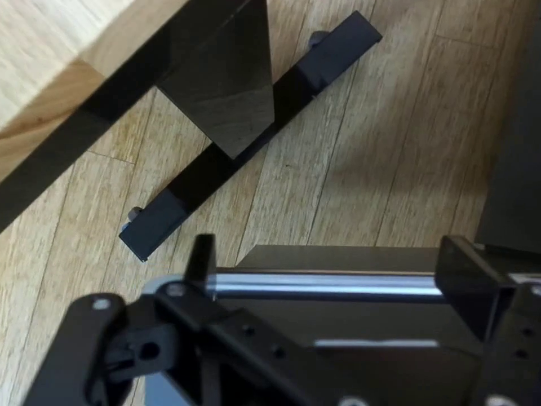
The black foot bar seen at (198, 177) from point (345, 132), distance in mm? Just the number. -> 332
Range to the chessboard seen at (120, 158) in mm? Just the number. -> Can't see any chessboard
